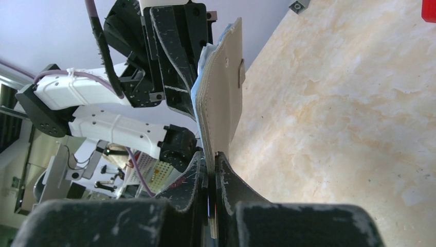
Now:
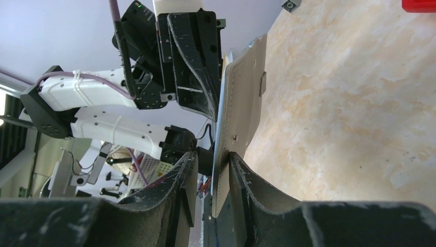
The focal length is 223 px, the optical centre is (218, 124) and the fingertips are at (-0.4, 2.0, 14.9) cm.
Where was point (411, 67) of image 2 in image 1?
[427, 79]
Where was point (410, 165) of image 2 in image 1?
[424, 183]
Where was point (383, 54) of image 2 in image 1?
[396, 64]
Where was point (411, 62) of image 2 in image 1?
[427, 73]
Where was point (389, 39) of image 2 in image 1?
[403, 49]
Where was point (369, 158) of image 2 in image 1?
[379, 171]
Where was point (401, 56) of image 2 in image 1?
[417, 67]
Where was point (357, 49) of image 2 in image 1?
[368, 57]
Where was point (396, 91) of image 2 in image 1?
[410, 103]
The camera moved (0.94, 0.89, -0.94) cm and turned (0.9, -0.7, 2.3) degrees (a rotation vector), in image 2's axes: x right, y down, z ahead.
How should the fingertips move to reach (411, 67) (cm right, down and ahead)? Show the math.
Same point in image 1: (427, 79)
Lens distortion: small
Without the rotation = (427, 79) rotated by (-0.9, 0.7, -2.3) degrees = (430, 74)
Disparity in x = 430 - 411 = 19 px
Pixels from centre = 430 - 218 = 212 px
Depth = (focal length * move right - pixels from centre * move ahead) / disparity = (223 * 0.94 - 212 * (-0.94)) / 19 = (209.62 - (-199.28)) / 19 = 408.9 / 19 = 21.5 cm
Right of the camera ≈ 18.9 cm
Down from the camera ≈ -5.7 cm
Offset = (right, down, depth) - fingertips = (18.9, -5.7, 21.5) - (-0.4, 2.0, 14.9) = (19.3, -7.7, 6.6) cm
Between the fingers? no
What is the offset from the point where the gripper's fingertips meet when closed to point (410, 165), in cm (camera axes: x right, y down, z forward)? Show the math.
Same point in image 1: (424, 183)
Lens distortion: small
Without the rotation = (424, 183) rotated by (-0.9, 0.7, -2.3) degrees = (432, 179)
Disparity in x = 432 - 410 = 22 px
Pixels from centre = 432 - 218 = 214 px
Depth = (focal length * move right - pixels from centre * move ahead) / disparity = (223 * 0.94 - 214 * (-0.94)) / 22 = (209.62 - (-201.16)) / 22 = 410.78 / 22 = 18.7 cm
Right of the camera ≈ 16.3 cm
Down from the camera ≈ 3.5 cm
Offset = (right, down, depth) - fingertips = (16.3, 3.5, 18.7) - (-0.4, 2.0, 14.9) = (16.7, 1.5, 3.8) cm
Between the fingers? no
